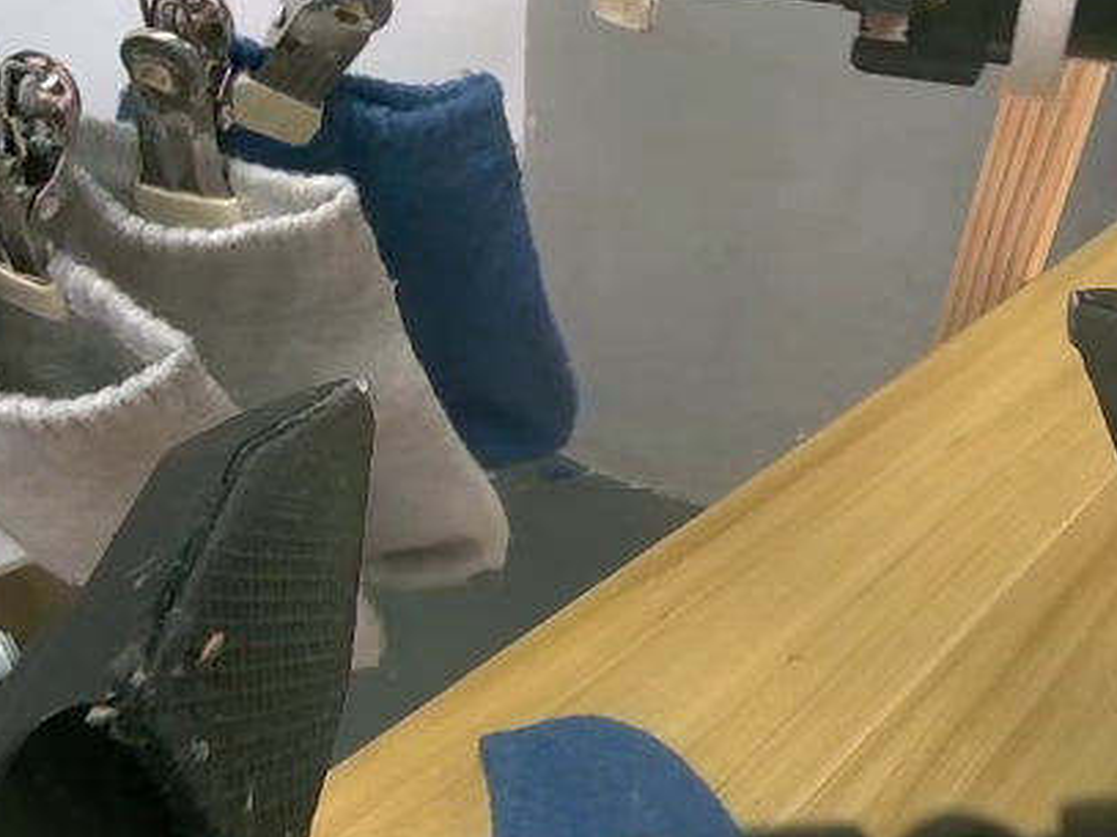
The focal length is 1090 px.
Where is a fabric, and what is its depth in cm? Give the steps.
Location: (583, 786)
Edge pixels: (491, 798), (710, 790)
Apparent size = √((710 - 491)² + (798 - 790)²) = 219 px
Physical size ≈ 6.2 cm
Depth = focal length · physical size / apparent size = 1090 · 6.2 / 219 = 30.9 cm
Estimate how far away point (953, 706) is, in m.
0.35
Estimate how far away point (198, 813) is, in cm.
6.5
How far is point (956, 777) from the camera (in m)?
0.32
